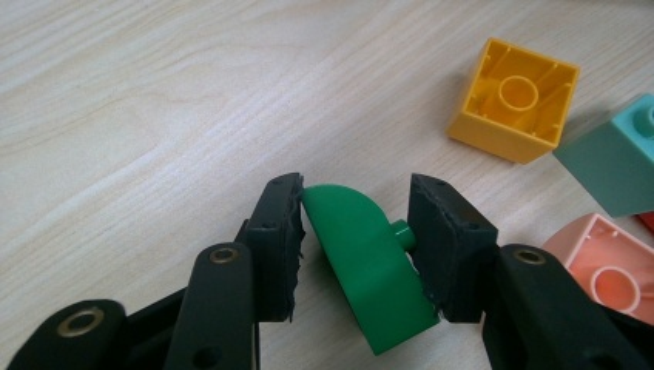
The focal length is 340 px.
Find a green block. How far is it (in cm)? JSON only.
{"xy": [380, 273], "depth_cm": 8.7}
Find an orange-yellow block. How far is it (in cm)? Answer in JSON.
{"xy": [509, 117], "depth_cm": 11.3}
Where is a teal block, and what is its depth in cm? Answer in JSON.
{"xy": [606, 158], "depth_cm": 10.9}
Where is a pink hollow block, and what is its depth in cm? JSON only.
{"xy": [606, 258], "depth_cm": 10.0}
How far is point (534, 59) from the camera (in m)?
0.114
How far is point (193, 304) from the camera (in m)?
0.056
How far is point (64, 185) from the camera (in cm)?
13.2
